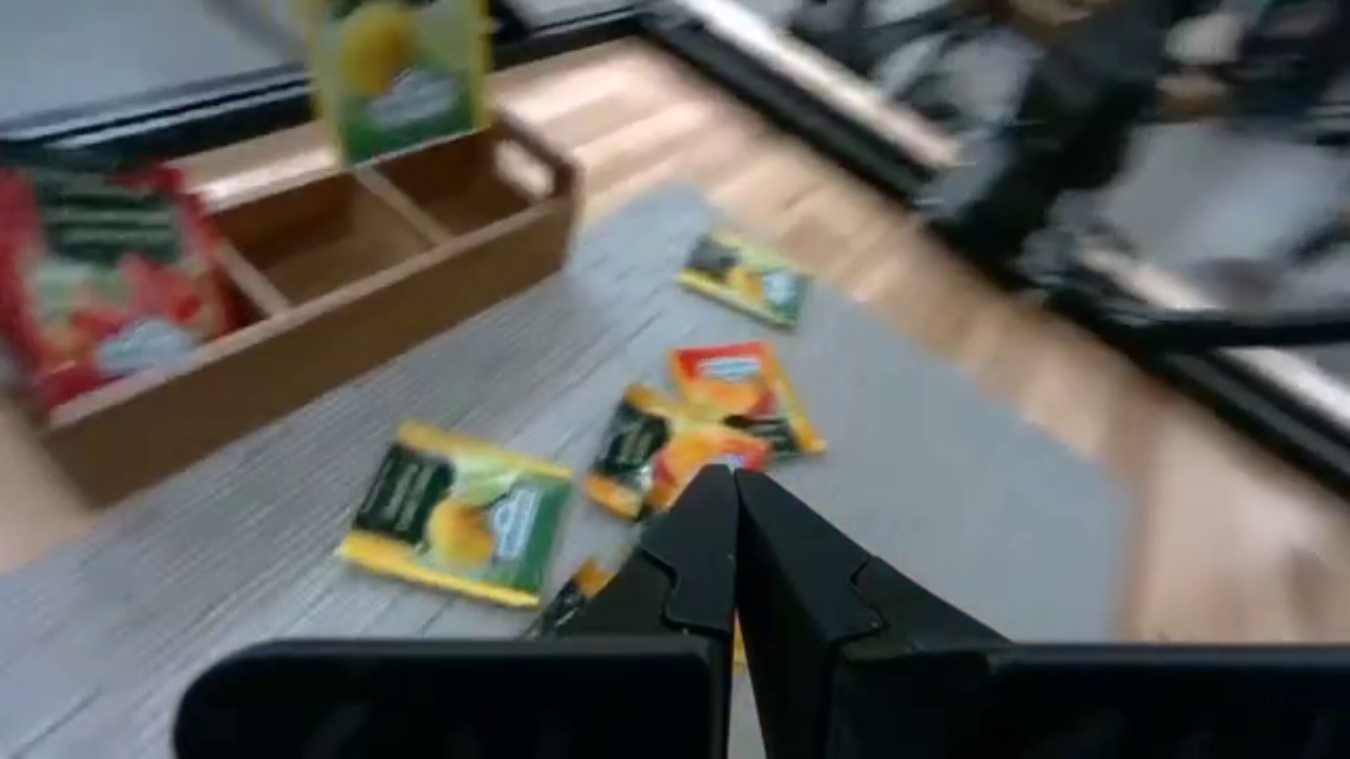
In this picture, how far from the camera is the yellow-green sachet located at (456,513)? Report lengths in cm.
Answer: 27.8 cm
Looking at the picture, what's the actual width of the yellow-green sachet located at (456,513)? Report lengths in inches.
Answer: 3.1 in
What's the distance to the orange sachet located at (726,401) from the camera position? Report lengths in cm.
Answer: 36.0 cm
